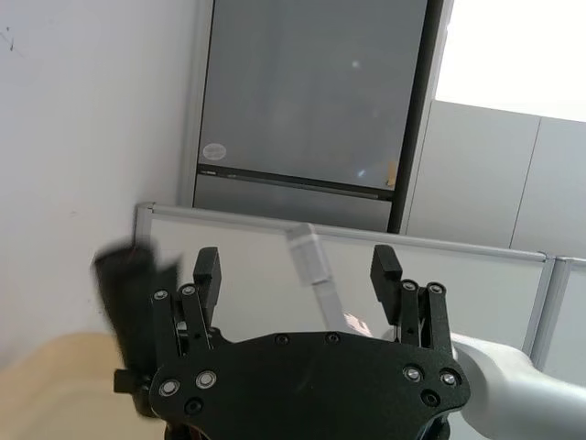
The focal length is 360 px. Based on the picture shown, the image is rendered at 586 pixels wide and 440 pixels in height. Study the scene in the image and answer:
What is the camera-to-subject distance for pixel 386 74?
1170mm

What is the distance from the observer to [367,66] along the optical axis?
3.820 ft

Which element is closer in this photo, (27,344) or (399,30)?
(27,344)

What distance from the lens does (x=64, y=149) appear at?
526 millimetres

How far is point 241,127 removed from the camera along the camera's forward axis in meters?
1.170

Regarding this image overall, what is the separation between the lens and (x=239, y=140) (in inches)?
46.28

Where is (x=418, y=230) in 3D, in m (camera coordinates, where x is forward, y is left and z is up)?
(1.116, -0.393, -0.028)

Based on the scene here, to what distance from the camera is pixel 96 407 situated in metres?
0.507

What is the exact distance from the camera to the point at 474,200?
1.110 meters

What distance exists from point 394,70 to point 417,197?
0.427 meters

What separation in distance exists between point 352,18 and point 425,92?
332 mm

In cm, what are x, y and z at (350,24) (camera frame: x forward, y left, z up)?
(114.8, -18.6, 63.2)

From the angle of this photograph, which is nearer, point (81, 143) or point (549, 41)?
point (81, 143)

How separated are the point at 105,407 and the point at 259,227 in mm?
471

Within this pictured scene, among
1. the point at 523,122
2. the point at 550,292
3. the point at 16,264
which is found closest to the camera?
the point at 16,264

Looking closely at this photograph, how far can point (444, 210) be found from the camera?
1.111 meters

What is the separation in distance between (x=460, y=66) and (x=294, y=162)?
0.598 m

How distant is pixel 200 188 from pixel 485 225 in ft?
3.001

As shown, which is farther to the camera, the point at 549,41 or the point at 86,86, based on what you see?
the point at 549,41

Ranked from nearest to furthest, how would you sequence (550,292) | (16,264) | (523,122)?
(16,264) < (550,292) < (523,122)

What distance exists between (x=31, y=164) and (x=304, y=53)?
0.911 meters

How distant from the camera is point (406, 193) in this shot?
1.117 metres

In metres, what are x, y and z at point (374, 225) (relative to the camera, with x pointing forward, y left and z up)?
(1.223, -0.280, -0.012)
